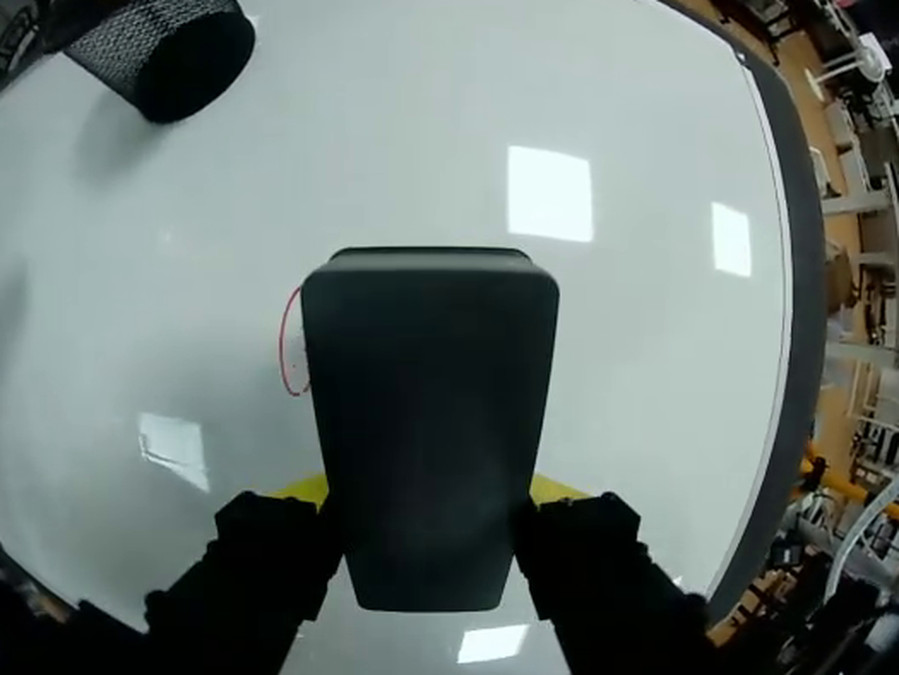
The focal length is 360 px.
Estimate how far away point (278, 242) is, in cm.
14.8
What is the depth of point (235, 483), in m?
0.157
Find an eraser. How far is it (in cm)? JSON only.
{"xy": [432, 425], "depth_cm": 7.3}
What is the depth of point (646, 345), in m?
0.164
